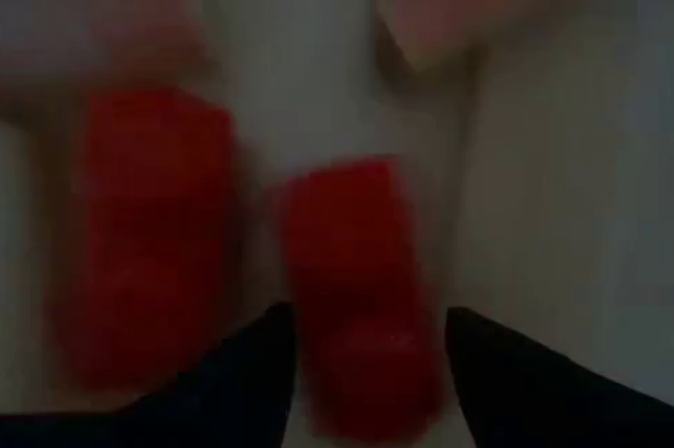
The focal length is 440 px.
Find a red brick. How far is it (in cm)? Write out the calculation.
Location: (362, 308)
Endpoints: (297, 316), (425, 293)
Size in the image = sqrt((425 - 297)^2 + (316 - 293)^2) = 130 px
Real size: about 2.9 cm
Distance = focal length * real size / size in the image = 440 * 2.9 / 130 = 9.8 cm
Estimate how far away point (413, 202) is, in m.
0.113
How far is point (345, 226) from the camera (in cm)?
9.3
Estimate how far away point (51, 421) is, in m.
0.035
